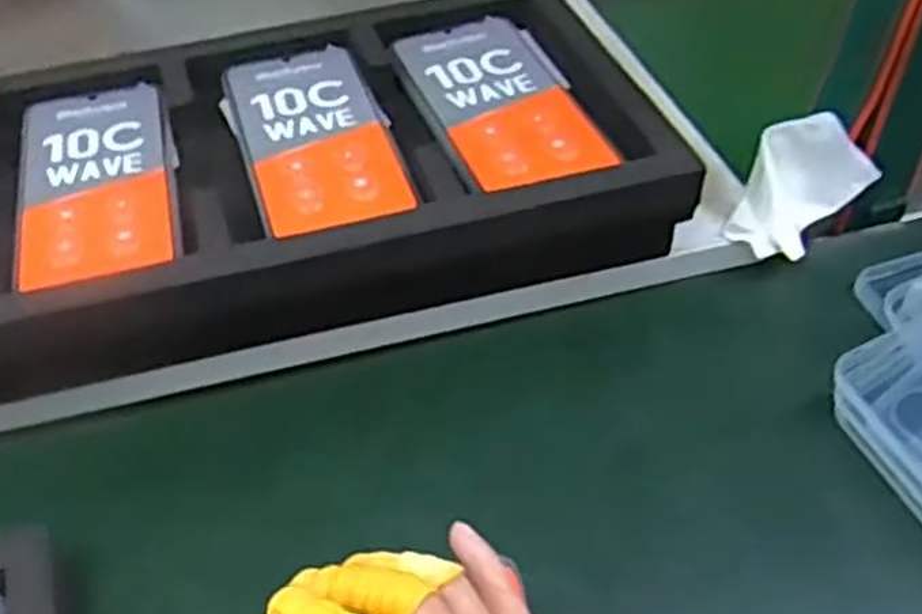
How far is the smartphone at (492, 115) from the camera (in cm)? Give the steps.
Edges: (392, 45), (620, 162)
Actual size across the line of sight: about 14.3 cm
Size in the image = sqrt((620 - 392)^2 + (162 - 45)^2) = 256 px
Focal length: about 930 px
Distance = focal length * actual size / size in the image = 930 * 14.3 / 256 = 51.9 cm
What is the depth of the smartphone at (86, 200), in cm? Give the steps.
Edges: (97, 93), (97, 278)
Actual size across the line of sight: about 9.7 cm
Size in the image = 278 - 93 = 185 px
Distance = focal length * actual size / size in the image = 930 * 9.7 / 185 = 48.8 cm
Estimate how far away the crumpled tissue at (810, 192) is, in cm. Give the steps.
Edges: (842, 122), (727, 239)
Actual size across the line of sight: about 9.0 cm
Size in the image = sqrt((842 - 727)^2 + (239 - 122)^2) = 164 px
Distance = focal length * actual size / size in the image = 930 * 9.0 / 164 = 51.0 cm
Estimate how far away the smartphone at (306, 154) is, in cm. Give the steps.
Edges: (283, 58), (347, 226)
Actual size across the line of sight: about 9.8 cm
Size in the image = sqrt((347 - 283)^2 + (226 - 58)^2) = 180 px
Distance = focal length * actual size / size in the image = 930 * 9.8 / 180 = 50.6 cm
